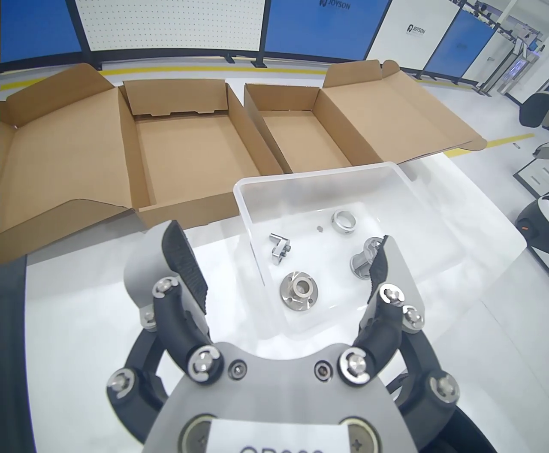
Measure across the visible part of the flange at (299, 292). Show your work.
Real span: about 5.7 cm
Endpoints: (284, 277), (312, 305)
Span in the image = sqrt((312 - 284)^2 + (305 - 277)^2) = 40 px
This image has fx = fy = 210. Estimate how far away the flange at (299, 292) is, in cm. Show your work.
Depth = focal length * real span / span in the image = 210 * 5.7 / 40 = 29.9 cm
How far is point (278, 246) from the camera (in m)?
0.322
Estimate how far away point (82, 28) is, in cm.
122.4
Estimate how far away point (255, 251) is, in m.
0.236
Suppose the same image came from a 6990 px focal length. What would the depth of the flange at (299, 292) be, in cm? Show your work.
Depth = focal length * real span / span in the image = 6990 * 5.7 / 40 = 996.1 cm
